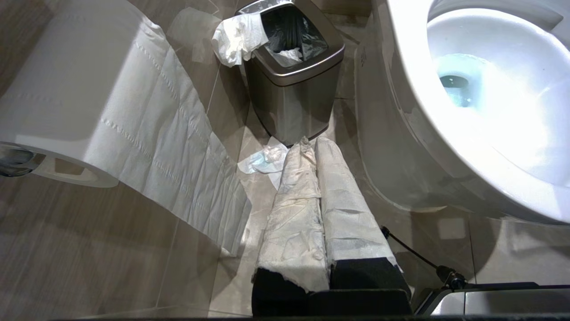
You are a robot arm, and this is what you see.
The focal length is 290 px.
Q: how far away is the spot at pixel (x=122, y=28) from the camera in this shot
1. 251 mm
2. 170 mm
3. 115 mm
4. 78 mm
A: 2
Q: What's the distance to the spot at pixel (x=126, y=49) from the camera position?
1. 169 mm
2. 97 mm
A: 1
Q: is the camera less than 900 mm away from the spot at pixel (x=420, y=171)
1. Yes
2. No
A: 1
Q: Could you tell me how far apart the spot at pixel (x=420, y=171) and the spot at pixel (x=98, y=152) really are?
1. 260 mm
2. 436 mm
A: 2
